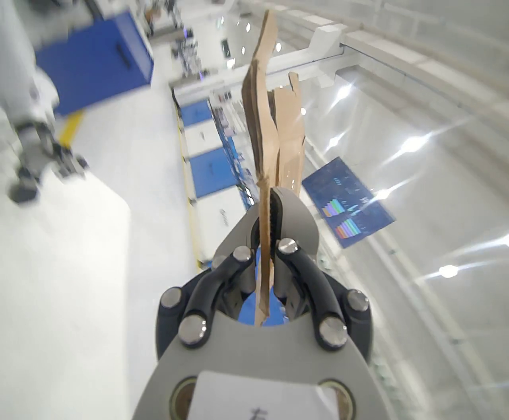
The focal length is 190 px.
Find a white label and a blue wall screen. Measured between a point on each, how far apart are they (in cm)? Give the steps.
White label: at (260, 398), depth ≈ 4.4 cm
Blue wall screen: at (346, 203), depth ≈ 428.5 cm
Offset across the image ≈ 189.8 cm
Depth offset = 428.5 - 4.4 = 424.1 cm
Distance = sqrt(offset across the image^2 + depth offset^2) = sqrt(189.8^2 + 424.1^2) = 464.6 cm
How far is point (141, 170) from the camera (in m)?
2.65
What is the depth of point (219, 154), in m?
4.59
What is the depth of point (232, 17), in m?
5.27
